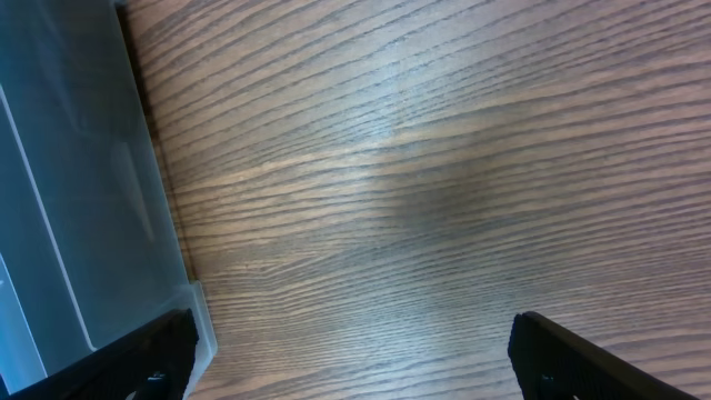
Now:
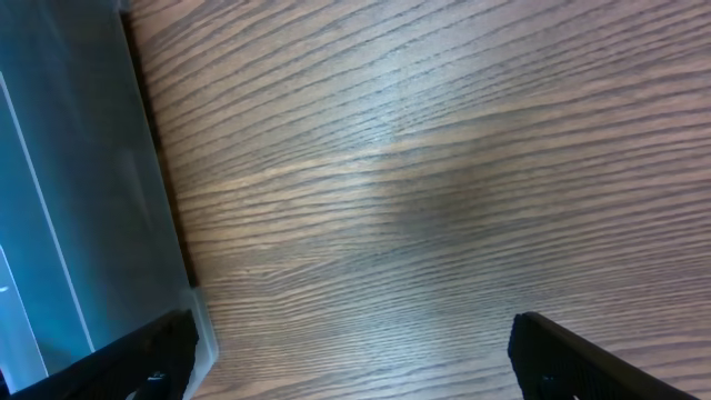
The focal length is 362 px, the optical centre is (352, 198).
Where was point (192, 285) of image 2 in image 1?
[191, 280]
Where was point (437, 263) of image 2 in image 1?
[436, 257]
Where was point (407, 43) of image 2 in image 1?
[405, 35]
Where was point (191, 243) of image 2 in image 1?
[189, 238]
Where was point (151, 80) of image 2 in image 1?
[148, 73]
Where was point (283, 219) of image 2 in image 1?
[282, 213]
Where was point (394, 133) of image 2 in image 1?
[393, 127]
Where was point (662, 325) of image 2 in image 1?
[662, 318]
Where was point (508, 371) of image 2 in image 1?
[507, 365]
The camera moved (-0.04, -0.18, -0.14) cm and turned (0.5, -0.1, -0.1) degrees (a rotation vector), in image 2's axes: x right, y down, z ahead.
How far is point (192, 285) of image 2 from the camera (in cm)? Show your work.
In image 1: (191, 280)
Lens distortion: small
Corrected for the turn = (191, 280) rotated by (-0.5, 0.1, 0.1) degrees = (191, 283)
Parallax in y = 283 − 285 = -2 px, too small to triangulate
Depth ≈ 28.7 cm
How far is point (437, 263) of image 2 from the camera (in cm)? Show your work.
In image 1: (436, 257)
Lens distortion: small
Corrected for the turn = (436, 257) rotated by (-0.5, 0.1, 0.1) degrees = (437, 260)
Parallax in y = 260 − 263 = -3 px, too small to triangulate
Depth ≈ 24.2 cm
